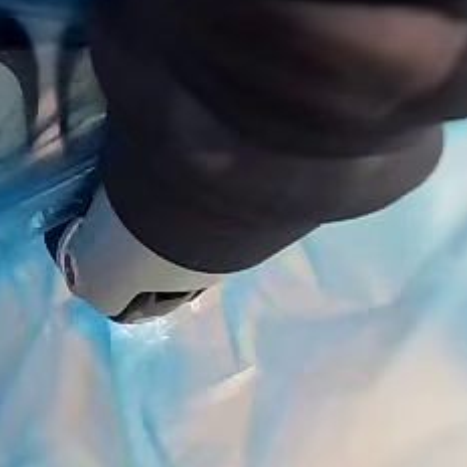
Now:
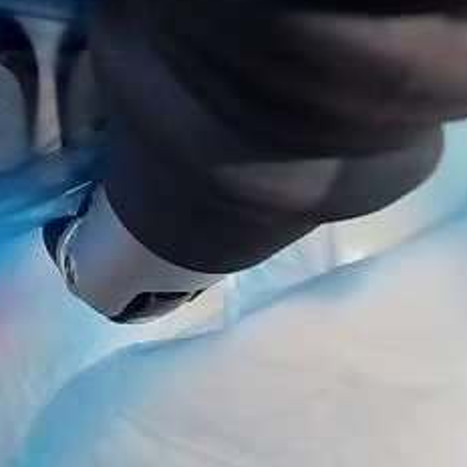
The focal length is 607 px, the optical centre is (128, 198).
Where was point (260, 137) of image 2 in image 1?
on the gripper
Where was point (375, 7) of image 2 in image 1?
on the gripper
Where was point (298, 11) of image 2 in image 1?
on the gripper
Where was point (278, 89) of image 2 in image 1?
on the gripper
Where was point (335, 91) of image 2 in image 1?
on the gripper
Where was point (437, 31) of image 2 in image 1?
on the gripper
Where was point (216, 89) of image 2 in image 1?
on the gripper
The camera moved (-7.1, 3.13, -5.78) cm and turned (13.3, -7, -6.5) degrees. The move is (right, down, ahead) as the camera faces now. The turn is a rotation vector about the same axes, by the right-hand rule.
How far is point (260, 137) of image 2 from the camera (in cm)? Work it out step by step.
In image 1: it moves with the camera, so can't triangulate
Depth by eye ≈ 10.1 cm
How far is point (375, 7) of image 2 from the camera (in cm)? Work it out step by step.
In image 1: it moves with the camera, so can't triangulate
Depth by eye ≈ 7.8 cm
